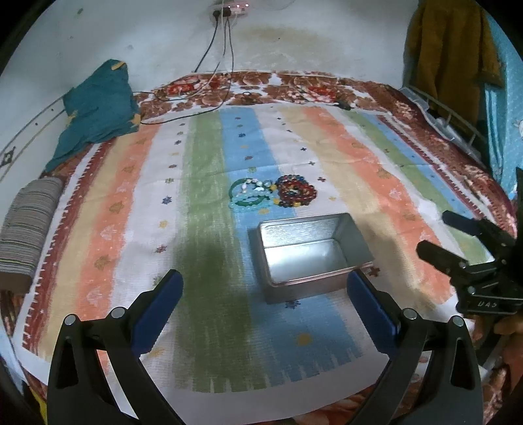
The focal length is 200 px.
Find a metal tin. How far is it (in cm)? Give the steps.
Pixel: (307, 256)
Edge pixels: (303, 217), (321, 293)
Size in the image = √((321 - 303)² + (293 - 217)²) = 78 px
True size ≈ 10.9 cm
Depth = focal length · true size / size in the image = 200 · 10.9 / 78 = 27.9 cm
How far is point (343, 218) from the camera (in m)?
0.29
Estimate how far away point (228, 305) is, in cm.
24.8
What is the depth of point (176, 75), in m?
0.76
